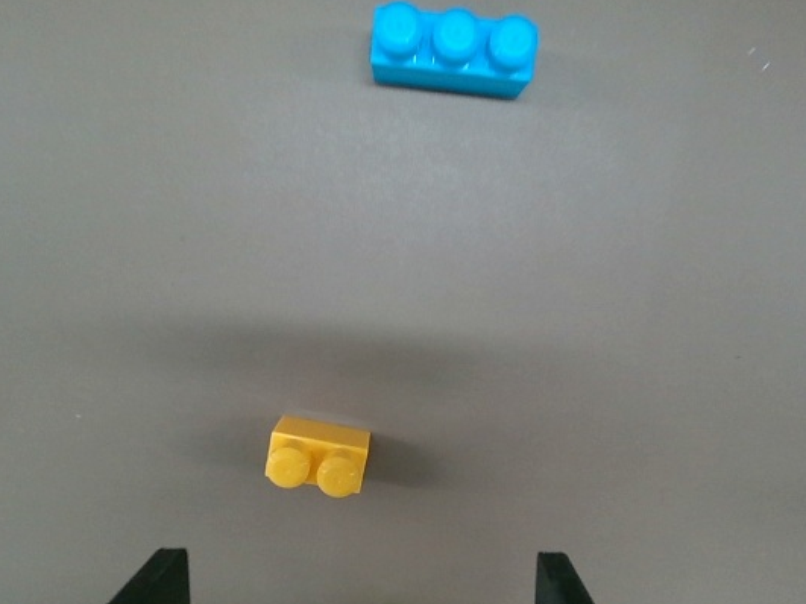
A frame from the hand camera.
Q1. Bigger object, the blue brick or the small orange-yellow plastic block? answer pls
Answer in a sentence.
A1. The blue brick is bigger.

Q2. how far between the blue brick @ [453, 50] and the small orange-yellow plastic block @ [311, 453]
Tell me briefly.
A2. Just about 25.1 cm.

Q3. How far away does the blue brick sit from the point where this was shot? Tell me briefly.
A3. Roughly 32.3 cm from the viewpoint.

